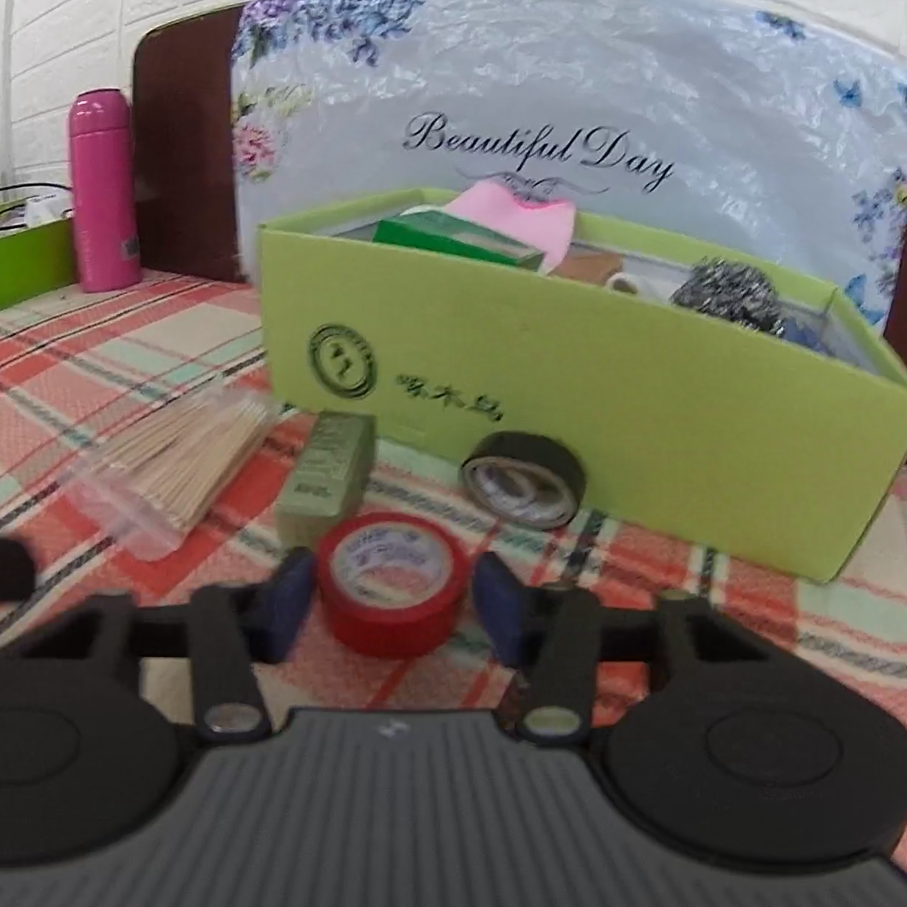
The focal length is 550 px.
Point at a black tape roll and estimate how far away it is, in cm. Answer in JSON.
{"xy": [526, 478], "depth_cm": 19.7}
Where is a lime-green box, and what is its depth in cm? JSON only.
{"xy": [750, 445], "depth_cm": 15.9}
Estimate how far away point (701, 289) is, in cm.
17.0
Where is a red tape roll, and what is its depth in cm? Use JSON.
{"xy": [391, 577], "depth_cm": 16.2}
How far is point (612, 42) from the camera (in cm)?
23.9
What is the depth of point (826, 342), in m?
0.227
